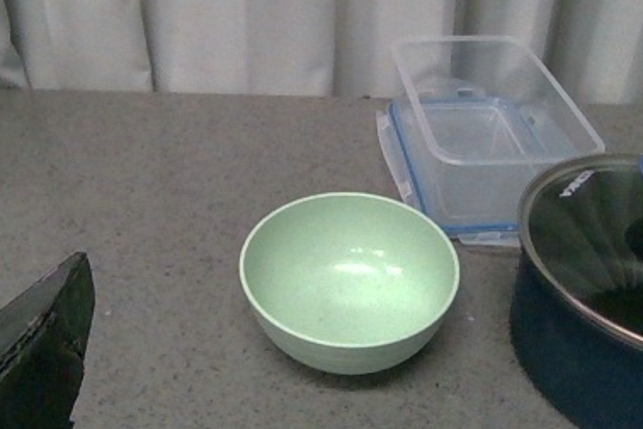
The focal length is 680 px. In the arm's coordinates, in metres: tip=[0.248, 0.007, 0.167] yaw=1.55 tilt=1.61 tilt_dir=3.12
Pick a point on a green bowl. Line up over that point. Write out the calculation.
Green bowl: at (349, 278)
Spot straight below the gripper: below the picture
Error right in the picture: about 0.016 m
Error up in the picture: about 0.281 m
Picture right, in the arm's axes = (cos(yaw), sin(yaw)) = (cos(1.55), sin(1.55)) = (0.021, 1.000)
Picture up, in the arm's axes = (-sin(yaw), cos(yaw)) = (-1.000, 0.021)
Move = error right * picture right + error up * picture up = 0.016 * (0.021, 1.000) + 0.281 * (-1.000, 0.021) = (-0.281, 0.022) m
Target = tip + move = (0.248, 0.007) + (-0.281, 0.022) = (-0.033, 0.029) m
Distance to move = sqrt((-0.281)^2 + 0.022^2) = 0.282 m
Lined up to begin with (within 0.02 m)? 0.282 >= 0.02, so no
